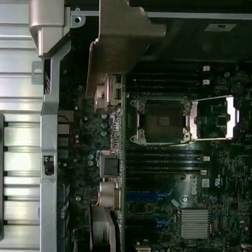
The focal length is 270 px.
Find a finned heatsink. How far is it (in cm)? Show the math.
Position in the image: (195, 223)
Edge pixels: (194, 209), (194, 238)
Span in the image = 238 − 209 = 29 px
True span ≈ 4.6 cm
Distance from the camera = focal length × true span ÷ span in the image = 270 × 4.6 ÷ 29 = 42.8 cm
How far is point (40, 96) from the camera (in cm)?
43.3
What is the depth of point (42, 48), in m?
0.270
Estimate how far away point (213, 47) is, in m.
0.362
